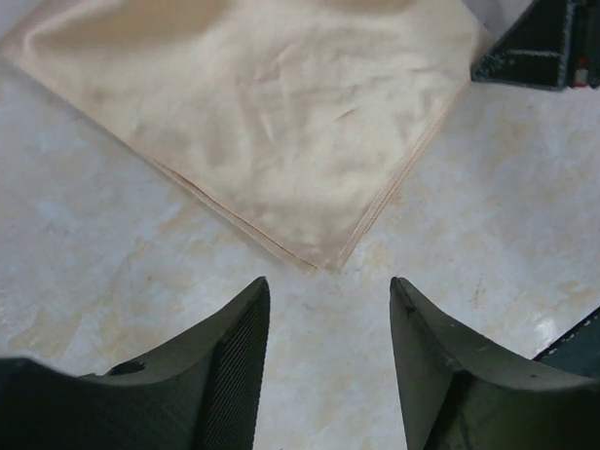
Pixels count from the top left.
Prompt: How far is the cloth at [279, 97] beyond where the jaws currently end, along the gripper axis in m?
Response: 0.19m

